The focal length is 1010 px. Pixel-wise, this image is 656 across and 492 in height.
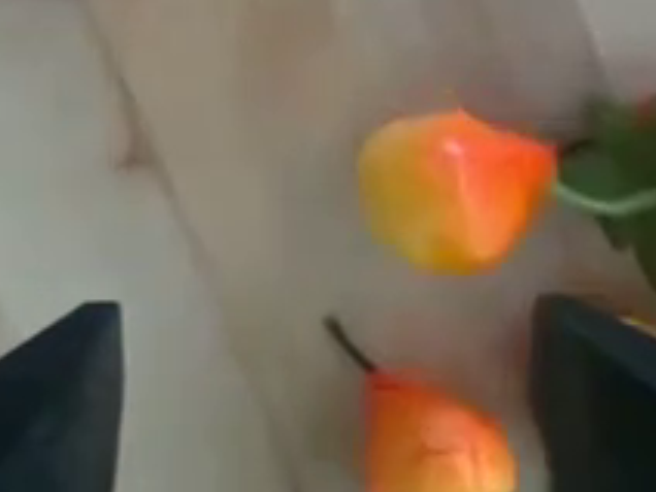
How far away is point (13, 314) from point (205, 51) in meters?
0.07

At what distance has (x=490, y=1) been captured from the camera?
0.20 metres

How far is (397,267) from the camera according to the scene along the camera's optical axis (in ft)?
0.70

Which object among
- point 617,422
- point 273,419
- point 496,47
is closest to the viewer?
point 617,422

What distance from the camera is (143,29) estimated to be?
0.20m

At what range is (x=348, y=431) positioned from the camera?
0.22 meters

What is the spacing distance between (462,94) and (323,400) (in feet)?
0.23

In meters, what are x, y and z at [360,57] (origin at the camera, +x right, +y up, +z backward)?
(0.006, 0.037, -0.199)

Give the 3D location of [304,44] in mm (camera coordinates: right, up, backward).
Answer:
(-5, 40, -198)

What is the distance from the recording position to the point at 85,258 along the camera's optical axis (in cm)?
20.8

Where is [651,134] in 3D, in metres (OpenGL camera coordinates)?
(0.061, 0.021, -0.196)

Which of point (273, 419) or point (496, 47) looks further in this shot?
point (273, 419)

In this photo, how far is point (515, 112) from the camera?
20.6 cm

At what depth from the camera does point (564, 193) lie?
0.663ft

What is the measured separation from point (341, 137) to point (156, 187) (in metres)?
0.04

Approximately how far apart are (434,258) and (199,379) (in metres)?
0.06

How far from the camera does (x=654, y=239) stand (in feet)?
0.66

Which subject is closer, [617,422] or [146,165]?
[617,422]

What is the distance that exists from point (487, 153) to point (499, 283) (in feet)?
0.12

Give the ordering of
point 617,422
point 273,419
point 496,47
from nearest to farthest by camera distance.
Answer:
point 617,422
point 496,47
point 273,419

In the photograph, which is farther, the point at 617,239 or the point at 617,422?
the point at 617,239

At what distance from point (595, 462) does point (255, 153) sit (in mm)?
117

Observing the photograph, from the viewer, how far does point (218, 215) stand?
20.7 cm
